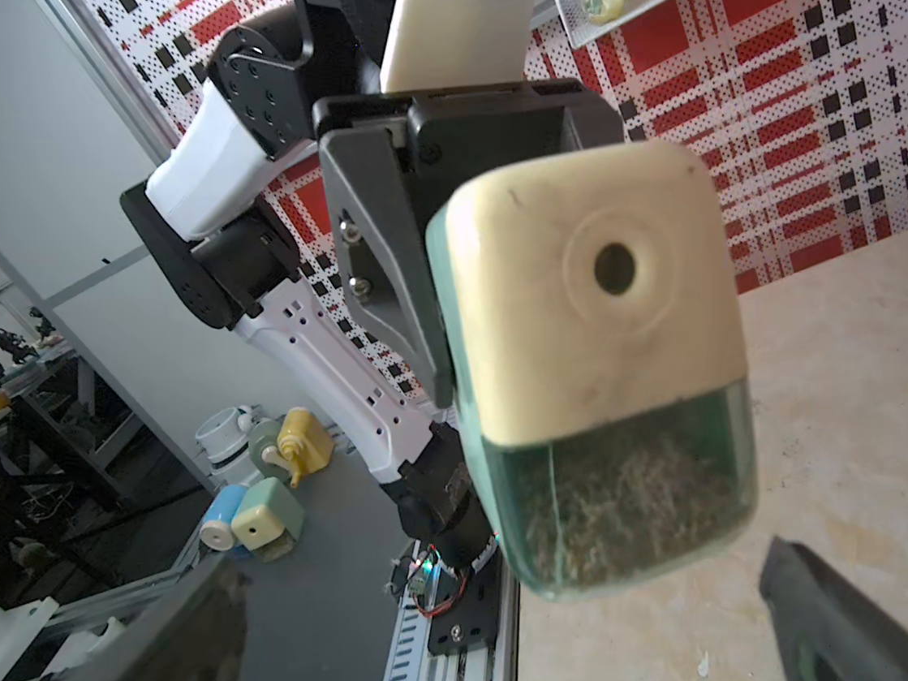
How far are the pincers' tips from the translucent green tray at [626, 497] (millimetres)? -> 27 millimeters
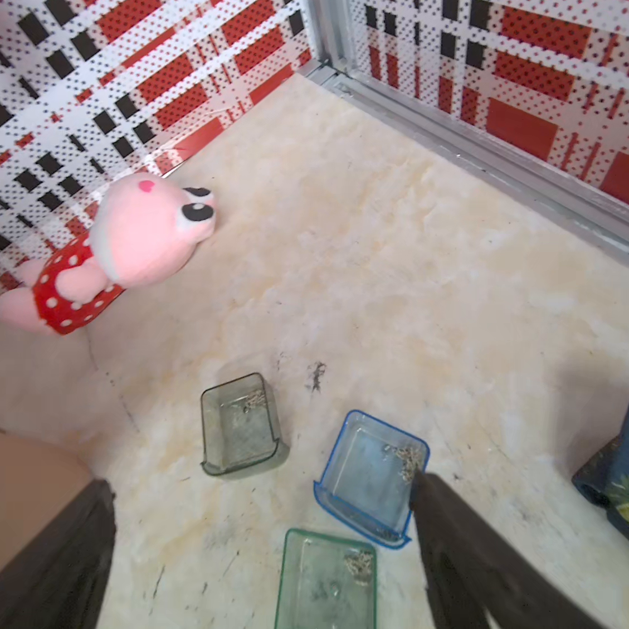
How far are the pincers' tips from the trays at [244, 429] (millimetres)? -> 191 millimeters
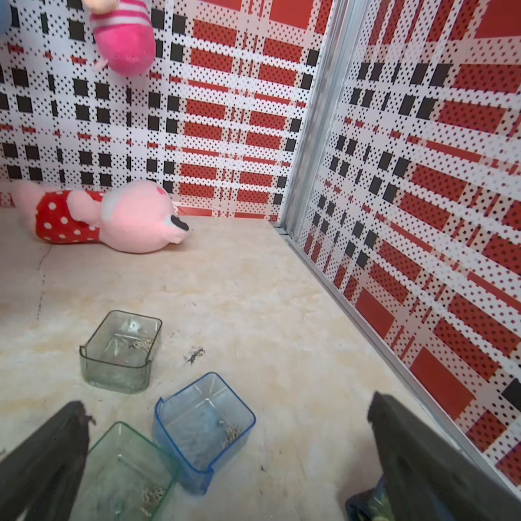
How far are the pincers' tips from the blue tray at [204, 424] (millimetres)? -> 152 millimeters
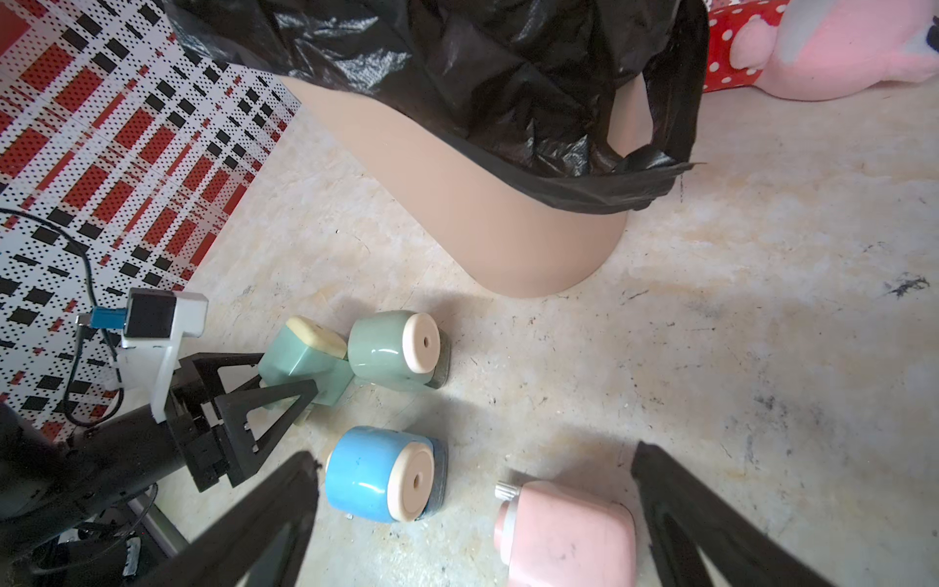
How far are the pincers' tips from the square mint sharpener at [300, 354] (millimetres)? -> 279 millimeters
